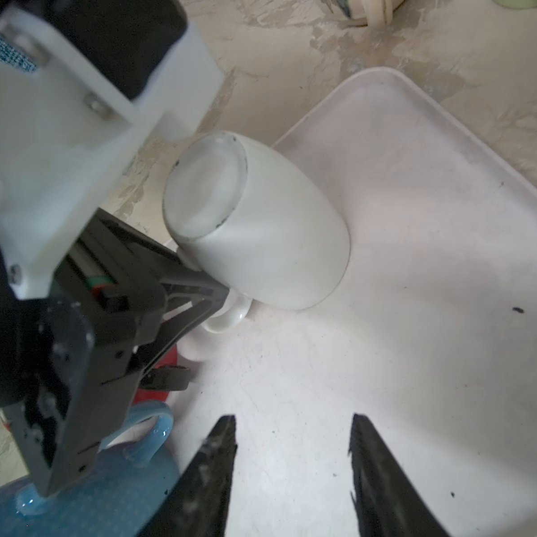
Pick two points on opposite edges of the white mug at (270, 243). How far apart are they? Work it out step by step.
Physical span ~ 11.7 cm
Edge pixels: (183, 152), (323, 299)
Span in the image = sqrt((323 - 183)**2 + (299 - 152)**2) = 203 px
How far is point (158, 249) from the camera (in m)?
0.142
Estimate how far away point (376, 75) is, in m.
0.231
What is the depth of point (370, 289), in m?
0.197
